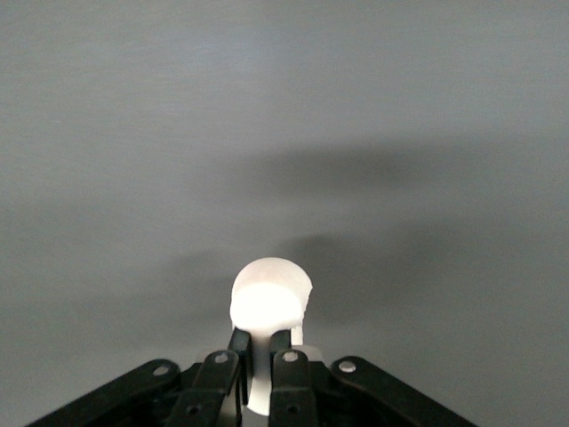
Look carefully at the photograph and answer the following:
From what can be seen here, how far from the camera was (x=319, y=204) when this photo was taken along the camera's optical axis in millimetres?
220

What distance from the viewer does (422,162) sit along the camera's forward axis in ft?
0.701

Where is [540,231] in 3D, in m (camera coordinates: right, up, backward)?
(0.170, -0.010, -0.229)

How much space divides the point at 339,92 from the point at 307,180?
0.055m

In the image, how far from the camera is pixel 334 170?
0.701 feet

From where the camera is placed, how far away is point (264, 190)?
0.216 meters

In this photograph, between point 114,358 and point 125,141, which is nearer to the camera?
point 125,141

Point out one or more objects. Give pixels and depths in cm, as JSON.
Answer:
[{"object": "bun", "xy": [269, 298], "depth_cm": 14.2}]

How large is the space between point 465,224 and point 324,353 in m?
0.134

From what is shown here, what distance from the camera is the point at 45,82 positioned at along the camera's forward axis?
0.639 feet

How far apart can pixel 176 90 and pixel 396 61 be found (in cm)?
12.7

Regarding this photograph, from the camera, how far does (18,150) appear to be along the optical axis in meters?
0.205

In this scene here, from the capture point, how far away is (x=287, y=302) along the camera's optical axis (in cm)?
14.3

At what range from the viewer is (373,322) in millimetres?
246

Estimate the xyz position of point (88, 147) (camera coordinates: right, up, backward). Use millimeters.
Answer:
(-120, 42, -206)

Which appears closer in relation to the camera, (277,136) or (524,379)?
(277,136)

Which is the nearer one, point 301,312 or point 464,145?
point 301,312

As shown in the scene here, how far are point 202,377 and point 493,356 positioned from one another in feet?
0.795
